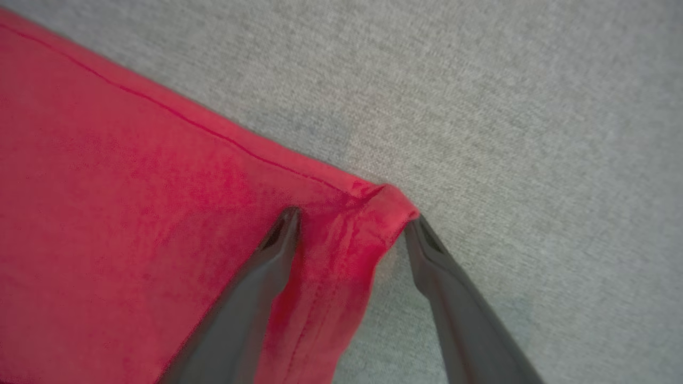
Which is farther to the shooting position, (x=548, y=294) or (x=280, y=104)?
(x=548, y=294)

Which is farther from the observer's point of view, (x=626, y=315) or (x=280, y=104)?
(x=626, y=315)

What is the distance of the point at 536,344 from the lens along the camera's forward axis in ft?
0.380

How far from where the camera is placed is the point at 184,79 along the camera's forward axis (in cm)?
8.7

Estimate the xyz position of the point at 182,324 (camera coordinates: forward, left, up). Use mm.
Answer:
(103, 63, -54)

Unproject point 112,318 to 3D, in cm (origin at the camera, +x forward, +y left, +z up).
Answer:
(10.1, 9.1, -5.1)

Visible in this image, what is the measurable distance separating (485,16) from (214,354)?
5.07 inches

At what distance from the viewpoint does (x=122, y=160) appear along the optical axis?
8.8 centimetres

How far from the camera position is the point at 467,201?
100 mm

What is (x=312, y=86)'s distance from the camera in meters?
0.090

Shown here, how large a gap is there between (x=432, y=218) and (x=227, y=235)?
0.078 m

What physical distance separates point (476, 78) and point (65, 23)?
0.142 meters

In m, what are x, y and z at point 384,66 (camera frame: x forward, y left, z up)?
(0.090, -0.015, 0.043)

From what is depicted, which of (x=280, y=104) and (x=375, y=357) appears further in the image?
(x=375, y=357)

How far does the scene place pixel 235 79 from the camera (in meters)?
0.088

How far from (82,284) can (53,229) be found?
23mm

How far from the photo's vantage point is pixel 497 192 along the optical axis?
0.100 meters

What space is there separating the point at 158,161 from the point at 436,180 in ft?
0.327

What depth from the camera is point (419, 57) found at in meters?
0.090

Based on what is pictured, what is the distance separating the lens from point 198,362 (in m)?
0.053

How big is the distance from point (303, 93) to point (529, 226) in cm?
10.2
